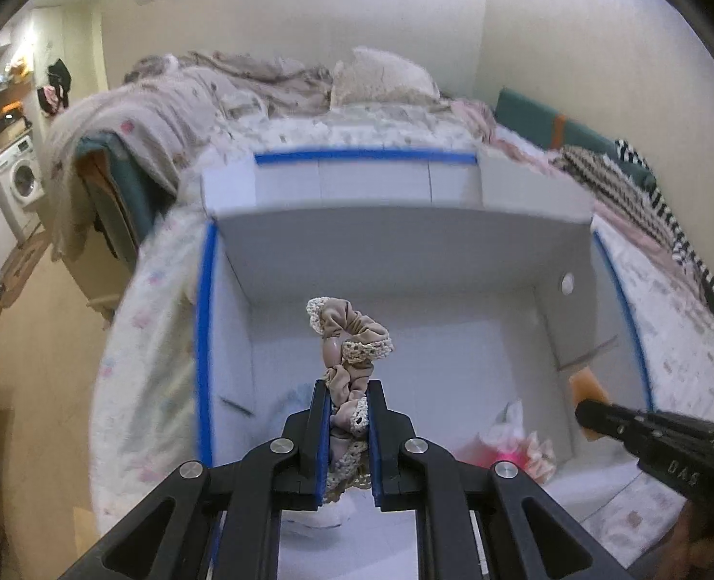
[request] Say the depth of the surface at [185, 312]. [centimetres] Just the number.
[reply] 30.1
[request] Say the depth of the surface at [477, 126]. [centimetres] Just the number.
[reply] 90.8
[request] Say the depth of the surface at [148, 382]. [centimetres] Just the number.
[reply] 23.7
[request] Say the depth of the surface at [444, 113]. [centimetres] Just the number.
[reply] 92.9
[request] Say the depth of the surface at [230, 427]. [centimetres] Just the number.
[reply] 15.5
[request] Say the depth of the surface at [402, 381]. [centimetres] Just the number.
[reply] 25.5
